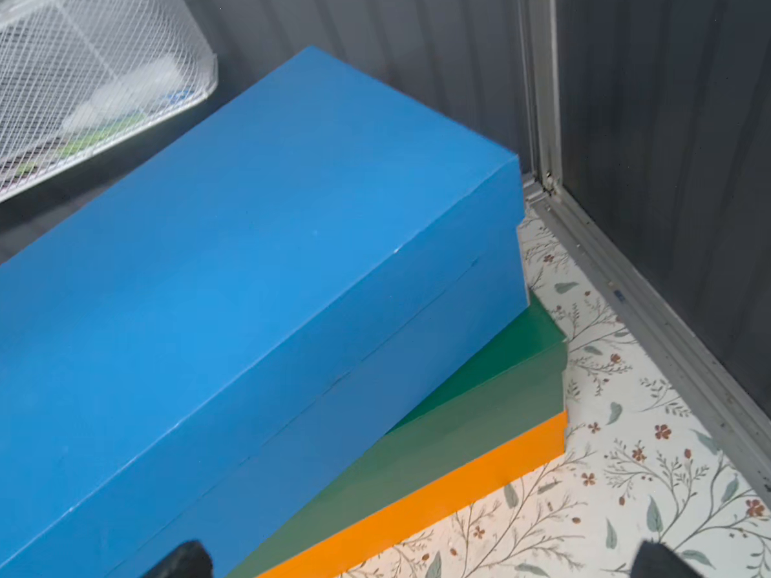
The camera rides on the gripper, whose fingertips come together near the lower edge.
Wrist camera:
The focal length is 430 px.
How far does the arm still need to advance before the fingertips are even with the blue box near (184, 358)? about 0.116 metres
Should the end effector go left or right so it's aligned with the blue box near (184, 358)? left
